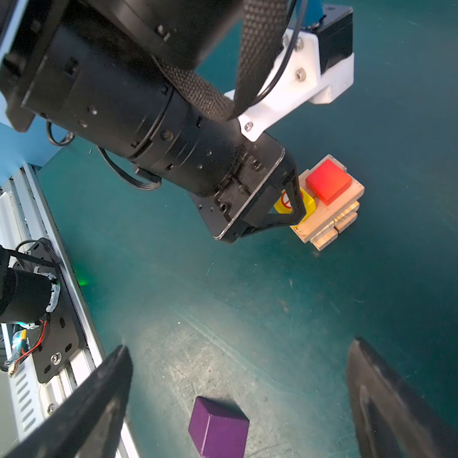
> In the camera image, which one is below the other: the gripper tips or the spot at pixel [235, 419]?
The spot at pixel [235, 419]
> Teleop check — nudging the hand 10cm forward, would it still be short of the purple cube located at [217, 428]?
No
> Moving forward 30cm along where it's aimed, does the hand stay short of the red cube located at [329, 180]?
No
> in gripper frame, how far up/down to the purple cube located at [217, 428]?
Down 17.4cm
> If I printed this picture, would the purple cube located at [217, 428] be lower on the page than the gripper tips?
Yes
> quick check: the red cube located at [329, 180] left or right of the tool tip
Right
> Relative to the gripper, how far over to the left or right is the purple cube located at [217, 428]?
Left 0.8cm
